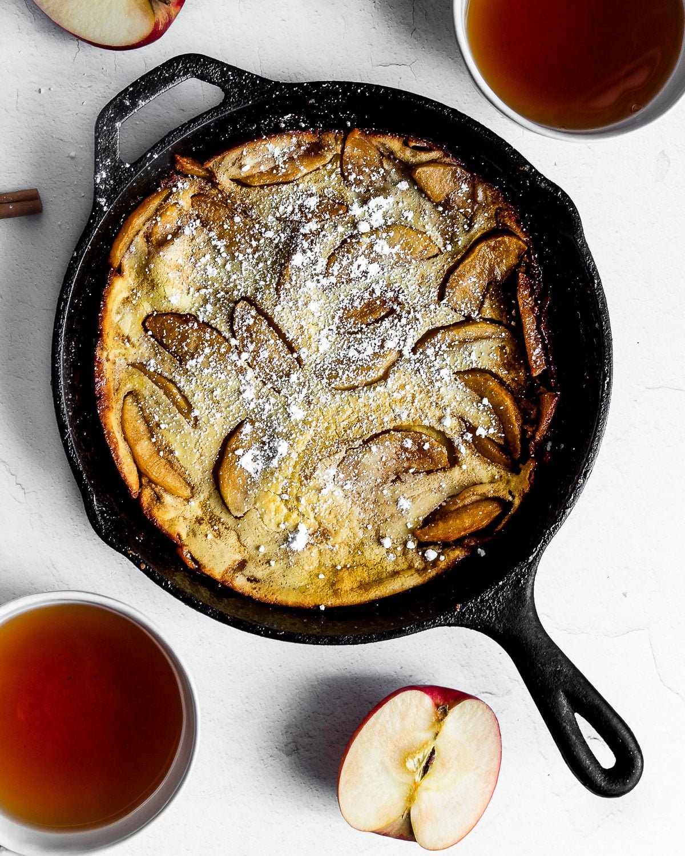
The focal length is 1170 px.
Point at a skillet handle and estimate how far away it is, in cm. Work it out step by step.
Position in the image: (557, 686)
Edges: (491, 590), (628, 792)
Size in the image = √((628 − 491)² + (792 − 590)²) = 244 px
Physical size ≈ 11.1 cm
Depth = focal length × physical size ÷ size in the image = 1170 × 11.1 ÷ 244 = 53.2 cm
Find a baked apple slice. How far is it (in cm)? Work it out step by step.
Position in the image: (274, 158)
Edges: (212, 172), (334, 146)
Size in the image = √((334 − 212)² + (172 − 146)²) = 125 px
Physical size ≈ 5.8 cm
Depth = focal length × physical size ÷ size in the image = 1170 × 5.8 ÷ 125 = 54.3 cm
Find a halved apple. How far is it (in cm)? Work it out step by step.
Position in the image: (421, 767)
Edges: (354, 827), (488, 707)
Size in the image = √((488 − 354)² + (827 − 707)²) = 180 px
Physical size ≈ 8.5 cm
Depth = focal length × physical size ÷ size in the image = 1170 × 8.5 ÷ 180 = 55.2 cm
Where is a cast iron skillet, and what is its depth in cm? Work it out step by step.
Position in the image: (556, 480)
Edges: (145, 75), (638, 778)
Size in the image = √((638 − 145)² + (778 − 75)²) = 859 px
Physical size ≈ 39.4 cm
Depth = focal length × physical size ÷ size in the image = 1170 × 39.4 ÷ 859 = 53.7 cm
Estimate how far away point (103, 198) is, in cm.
52.0
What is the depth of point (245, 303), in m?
0.537
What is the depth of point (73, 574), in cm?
56.1
